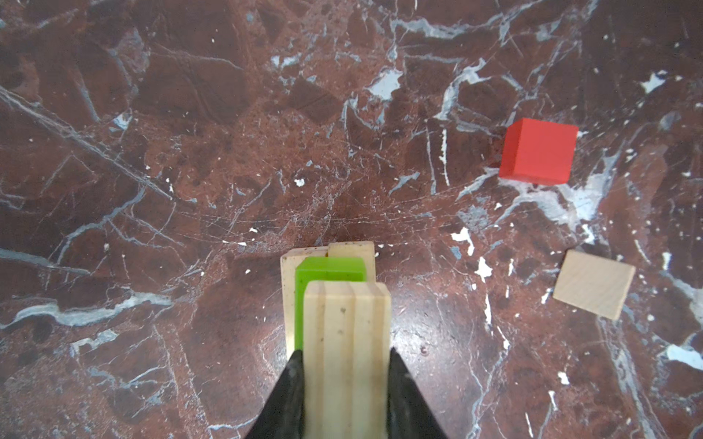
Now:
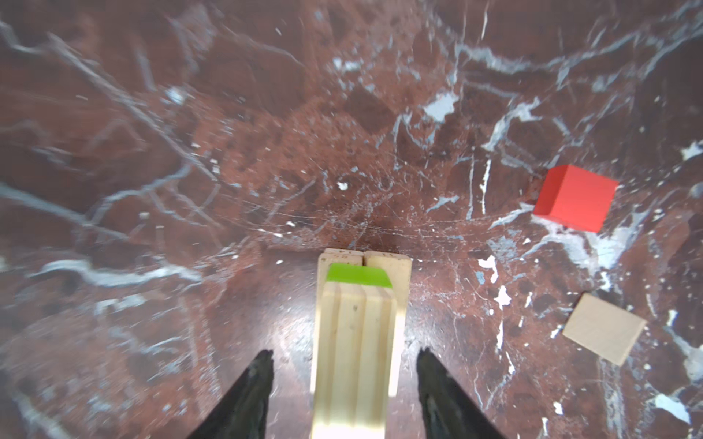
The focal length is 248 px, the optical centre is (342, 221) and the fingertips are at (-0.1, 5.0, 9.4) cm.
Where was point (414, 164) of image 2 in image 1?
[368, 147]
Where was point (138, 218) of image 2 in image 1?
[101, 251]
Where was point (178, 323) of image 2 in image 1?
[154, 352]
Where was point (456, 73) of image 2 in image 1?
[396, 49]
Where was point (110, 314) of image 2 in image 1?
[85, 354]
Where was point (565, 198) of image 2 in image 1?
[526, 154]
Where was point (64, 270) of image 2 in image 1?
[34, 316]
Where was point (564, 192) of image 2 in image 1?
[523, 148]
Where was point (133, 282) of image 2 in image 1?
[104, 317]
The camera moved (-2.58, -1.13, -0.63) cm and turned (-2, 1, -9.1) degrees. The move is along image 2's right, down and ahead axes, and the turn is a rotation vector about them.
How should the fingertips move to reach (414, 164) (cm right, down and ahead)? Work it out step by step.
In image 1: (368, 147)
Lens distortion: small
With the camera's turn undone = (368, 147) rotated by (2, -1, 9.1) degrees = (376, 142)
Shift in x = 376 - 414 = -38 px
Pixels from centre = 376 - 342 = 34 px
Depth = (focal length * move right - pixels from centre * move ahead) / shift = (248 * (-2.58) - 34 * (-0.63)) / (-38) = (-639.84 - (-21.42)) / (-38) = -618.42 / (-38) = 16.3 cm
Right of the camera ≈ 4.7 cm
Down from the camera ≈ -3.5 cm
From the fingertips = (right, down, depth) - fingertips = (4.7, -3.5, 16.3) - (-0.1, 5.0, 9.4) = (4.8, -8.5, 6.9) cm
Is that point where the fingertips would close? no
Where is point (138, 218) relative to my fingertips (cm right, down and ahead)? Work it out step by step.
In image 1: (101, 251)
Lens distortion: small
With the camera's turn undone = (101, 251) rotated by (2, -1, 9.1) degrees = (92, 203)
Shift in x = 92 - 138 = -46 px
Pixels from centre = 92 - 342 = -250 px
Depth = (focal length * move right - pixels from centre * move ahead) / shift = (248 * (-2.58) - (-250) * (-0.63)) / (-46) = (-639.84 - 157.5) / (-46) = -797.34 / (-46) = 17.3 cm
Right of the camera = (x - centre x) * depth / focal length = (138 - 342) * 17.3 / 248 = -14.2 cm
Down from the camera = (y - centre y) * depth / focal length = (218 - 221) * 17.3 / 248 = -0.2 cm
From the fingertips = (right, down, depth) - fingertips = (-14.2, -0.2, 17.3) - (-0.1, 5.0, 9.4) = (-14.1, -5.2, 7.9) cm
Is that point where the fingertips would close? no
